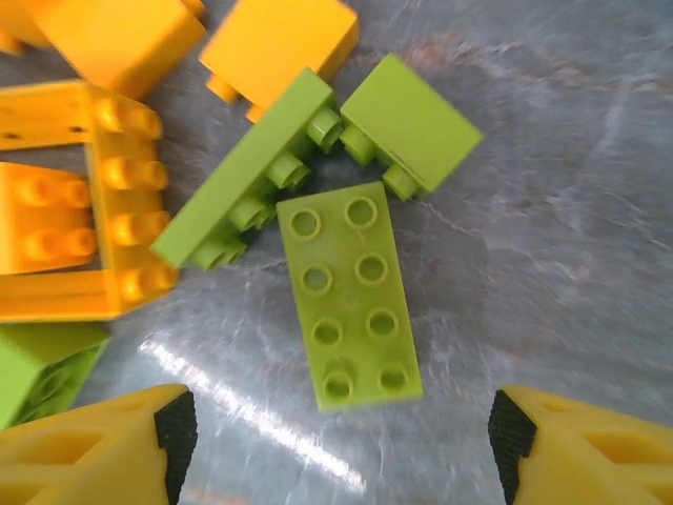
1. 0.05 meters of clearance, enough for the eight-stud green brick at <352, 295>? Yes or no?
yes
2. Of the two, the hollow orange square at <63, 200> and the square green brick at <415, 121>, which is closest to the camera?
The square green brick is closer to the camera.
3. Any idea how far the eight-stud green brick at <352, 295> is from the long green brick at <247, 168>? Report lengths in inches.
roughly 2 inches
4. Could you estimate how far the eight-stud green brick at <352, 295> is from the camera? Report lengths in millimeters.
About 117 millimeters from the camera.
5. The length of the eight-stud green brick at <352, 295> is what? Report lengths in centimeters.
I'd guess 6 centimeters.
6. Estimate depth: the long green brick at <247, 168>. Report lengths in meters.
Maybe 0.11 meters.
